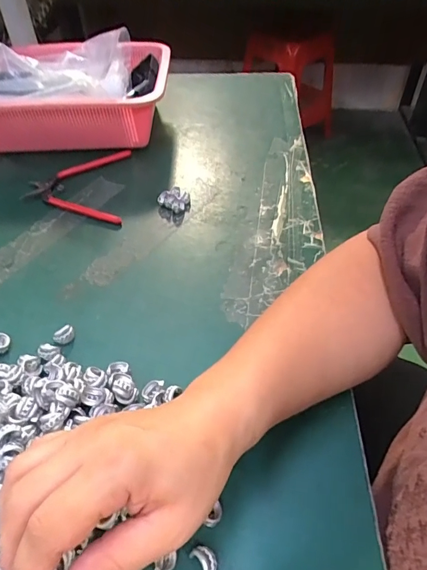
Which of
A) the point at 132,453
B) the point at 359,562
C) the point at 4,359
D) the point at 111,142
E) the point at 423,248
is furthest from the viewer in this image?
the point at 111,142

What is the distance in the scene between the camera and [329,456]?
28.5cm

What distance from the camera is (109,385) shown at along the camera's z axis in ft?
1.03

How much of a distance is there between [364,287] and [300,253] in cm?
13.5

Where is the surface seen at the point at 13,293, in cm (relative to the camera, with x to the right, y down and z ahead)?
(-19.3, 0.8, 39.4)

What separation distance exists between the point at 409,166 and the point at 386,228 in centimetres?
231.3

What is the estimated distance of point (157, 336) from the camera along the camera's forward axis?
1.176 ft

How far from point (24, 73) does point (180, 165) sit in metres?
0.23

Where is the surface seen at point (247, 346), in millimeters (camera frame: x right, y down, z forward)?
(22, 41, 273)

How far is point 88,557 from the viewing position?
179mm

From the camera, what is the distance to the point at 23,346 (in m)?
0.35

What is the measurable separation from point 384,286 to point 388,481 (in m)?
0.18

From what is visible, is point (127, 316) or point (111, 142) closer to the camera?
point (127, 316)

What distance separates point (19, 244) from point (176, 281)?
18.2cm

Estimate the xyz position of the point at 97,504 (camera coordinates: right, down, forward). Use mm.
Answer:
(-49, 92, 173)

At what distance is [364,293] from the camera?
11.67 inches

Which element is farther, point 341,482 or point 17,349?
point 17,349

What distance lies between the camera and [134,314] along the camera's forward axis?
372 millimetres

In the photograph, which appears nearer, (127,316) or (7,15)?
(127,316)

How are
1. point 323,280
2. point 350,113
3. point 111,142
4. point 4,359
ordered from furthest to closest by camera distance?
1. point 350,113
2. point 111,142
3. point 4,359
4. point 323,280

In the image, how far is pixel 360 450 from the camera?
0.29m

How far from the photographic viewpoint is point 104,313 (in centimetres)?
37.5

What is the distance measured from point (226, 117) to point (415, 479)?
1.814ft
